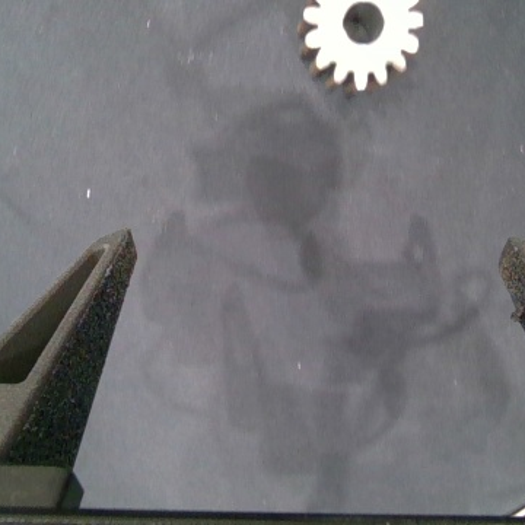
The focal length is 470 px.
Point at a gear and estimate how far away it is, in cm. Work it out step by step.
Pixel: (360, 38)
Endpoints: (305, 45), (417, 45)
Size in the image = 417 - 305 = 112 px
Actual size ~ 4.1 cm
Depth = focal length * actual size / size in the image = 470 * 4.1 / 112 = 17.2 cm
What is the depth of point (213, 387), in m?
0.229
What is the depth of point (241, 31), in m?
0.189
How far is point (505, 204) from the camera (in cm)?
21.4
